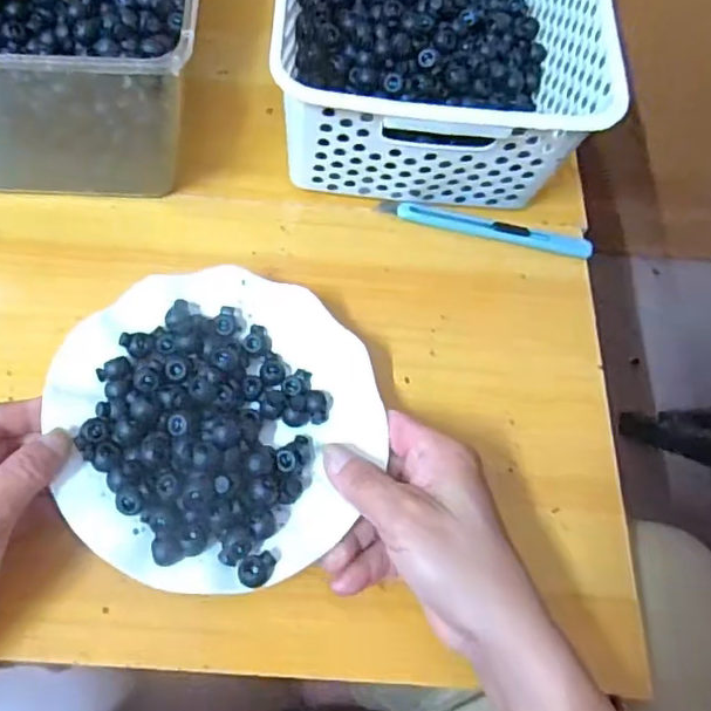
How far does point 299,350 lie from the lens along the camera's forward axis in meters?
0.423

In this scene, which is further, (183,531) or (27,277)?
(27,277)

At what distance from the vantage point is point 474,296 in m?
0.478

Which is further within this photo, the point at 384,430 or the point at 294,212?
the point at 294,212

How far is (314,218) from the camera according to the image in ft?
1.594

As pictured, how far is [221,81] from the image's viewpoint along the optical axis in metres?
0.522

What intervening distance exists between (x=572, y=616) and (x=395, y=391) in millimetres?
159

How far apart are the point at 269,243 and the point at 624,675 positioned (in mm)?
330

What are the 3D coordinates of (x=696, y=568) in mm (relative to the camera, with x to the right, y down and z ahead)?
(218, 136, 479)

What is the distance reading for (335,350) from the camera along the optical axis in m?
0.420

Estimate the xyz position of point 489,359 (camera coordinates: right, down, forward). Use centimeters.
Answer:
(8.5, 0.2, 46.0)

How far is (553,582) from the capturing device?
416 mm

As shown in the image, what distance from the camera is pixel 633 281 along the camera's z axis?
42.96 inches

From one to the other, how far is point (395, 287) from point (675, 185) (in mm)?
1108

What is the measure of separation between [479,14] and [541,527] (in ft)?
1.157

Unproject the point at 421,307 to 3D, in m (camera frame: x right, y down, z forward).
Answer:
(0.043, -0.032, 0.468)

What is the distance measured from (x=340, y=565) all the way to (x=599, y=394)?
8.00 inches

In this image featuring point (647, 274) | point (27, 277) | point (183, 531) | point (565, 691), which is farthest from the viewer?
point (647, 274)

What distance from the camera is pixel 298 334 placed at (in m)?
0.424

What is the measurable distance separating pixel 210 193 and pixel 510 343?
0.229 m

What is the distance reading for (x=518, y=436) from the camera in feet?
1.456

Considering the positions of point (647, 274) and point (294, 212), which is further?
point (647, 274)

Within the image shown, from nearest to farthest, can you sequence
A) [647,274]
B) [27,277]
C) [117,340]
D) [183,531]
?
1. [183,531]
2. [117,340]
3. [27,277]
4. [647,274]
